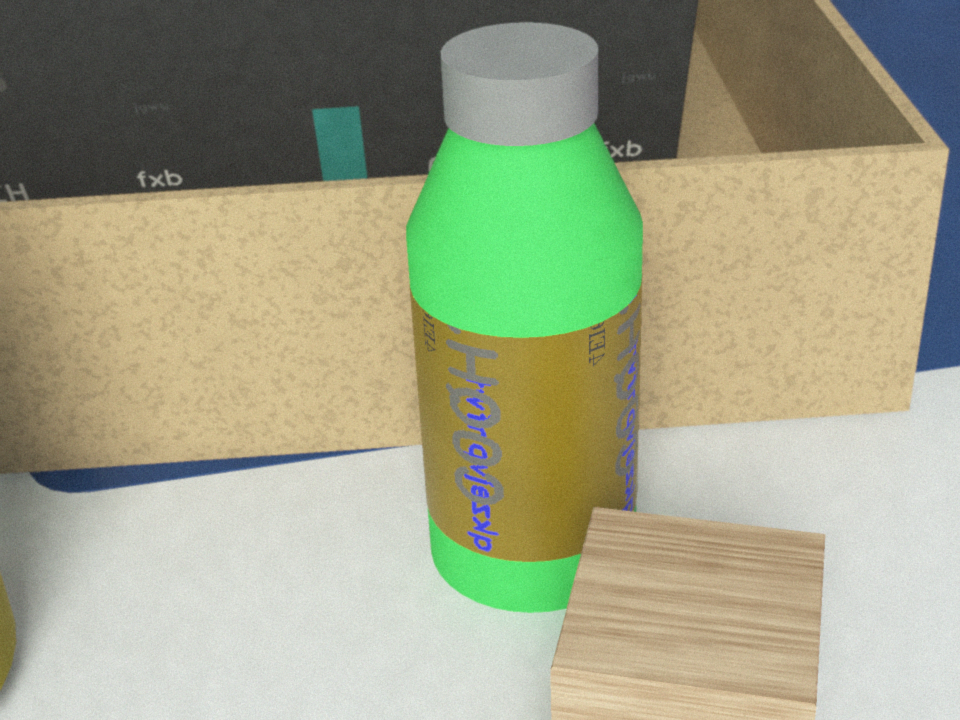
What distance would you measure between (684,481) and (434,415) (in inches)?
3.26

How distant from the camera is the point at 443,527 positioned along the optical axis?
0.317 meters

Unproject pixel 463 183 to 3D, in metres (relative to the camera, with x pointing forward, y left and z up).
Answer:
(0.272, 0.003, 0.034)

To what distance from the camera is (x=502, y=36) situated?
0.277 meters

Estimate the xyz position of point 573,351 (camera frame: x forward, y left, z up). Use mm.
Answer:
(281, -18, 2)

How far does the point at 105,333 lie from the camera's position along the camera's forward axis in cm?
34.6

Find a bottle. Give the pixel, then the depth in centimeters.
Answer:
(524, 317), 27.5 centimeters

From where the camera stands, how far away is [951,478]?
0.350 meters

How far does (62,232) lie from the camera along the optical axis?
331mm

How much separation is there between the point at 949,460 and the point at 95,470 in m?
0.217

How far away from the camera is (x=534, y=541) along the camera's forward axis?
305 mm

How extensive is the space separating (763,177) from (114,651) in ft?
0.601

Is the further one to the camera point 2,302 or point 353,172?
point 353,172

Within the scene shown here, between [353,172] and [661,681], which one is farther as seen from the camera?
[353,172]

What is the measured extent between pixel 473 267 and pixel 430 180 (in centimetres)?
2.2

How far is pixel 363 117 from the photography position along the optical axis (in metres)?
0.426

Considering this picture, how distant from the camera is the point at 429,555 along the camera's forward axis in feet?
1.097

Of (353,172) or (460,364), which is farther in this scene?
(353,172)
